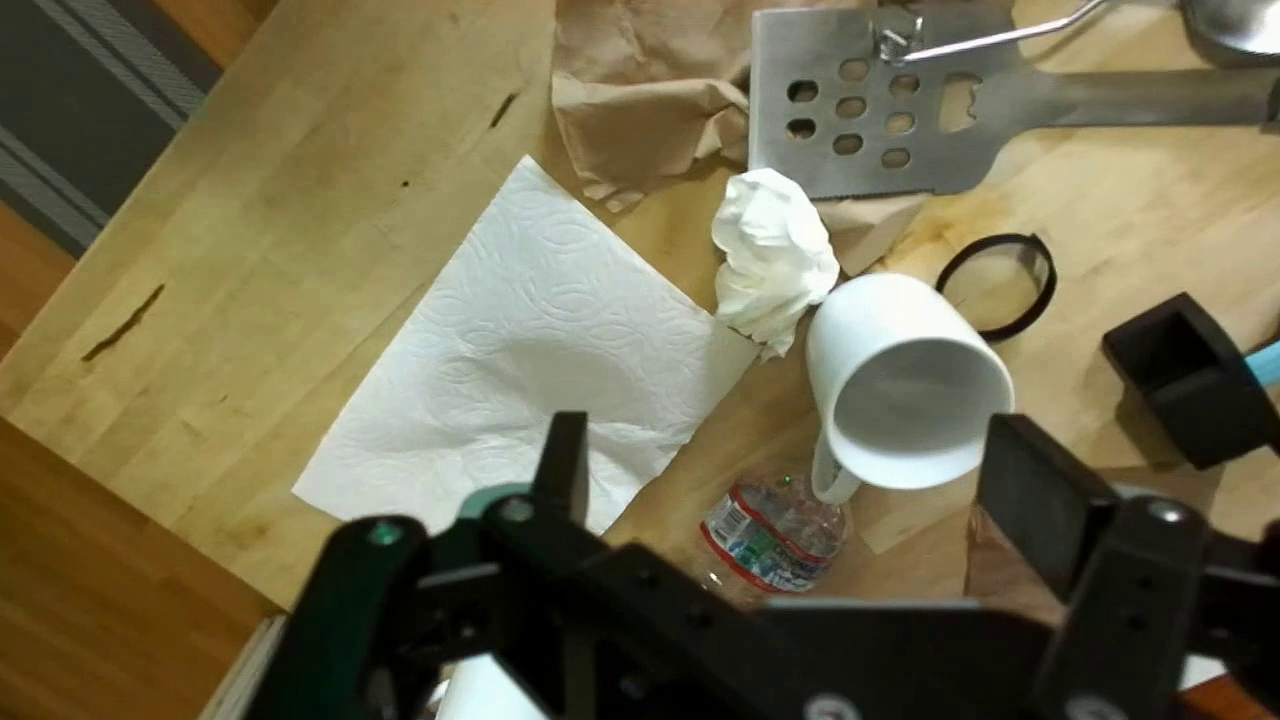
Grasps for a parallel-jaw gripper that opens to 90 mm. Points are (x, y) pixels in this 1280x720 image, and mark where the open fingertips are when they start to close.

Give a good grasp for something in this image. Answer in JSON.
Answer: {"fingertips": [[749, 267], [758, 323]]}

